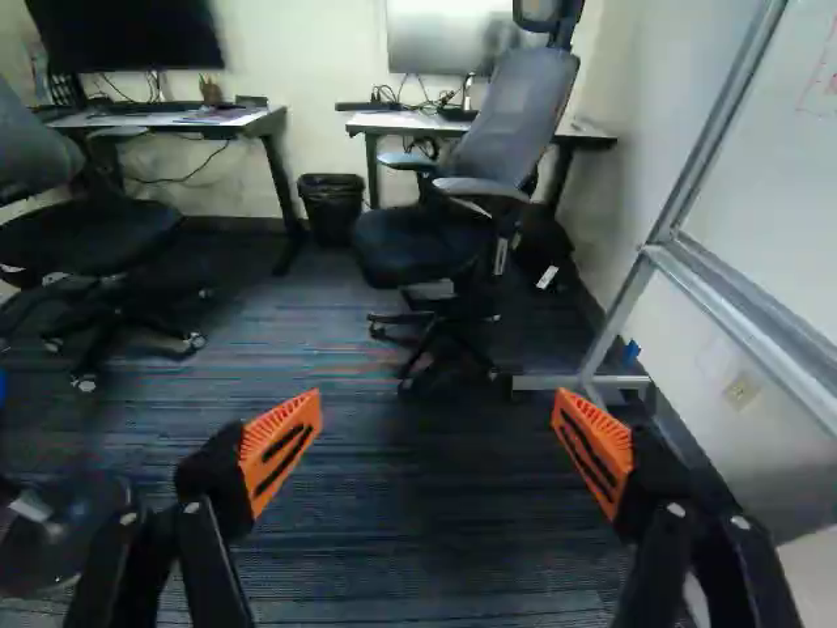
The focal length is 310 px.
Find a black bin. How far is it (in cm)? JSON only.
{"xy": [332, 207], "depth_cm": 186.2}
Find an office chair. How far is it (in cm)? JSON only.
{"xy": [459, 242], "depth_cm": 102.1}
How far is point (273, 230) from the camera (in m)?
2.162
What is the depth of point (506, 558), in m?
0.838
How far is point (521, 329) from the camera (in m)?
1.535
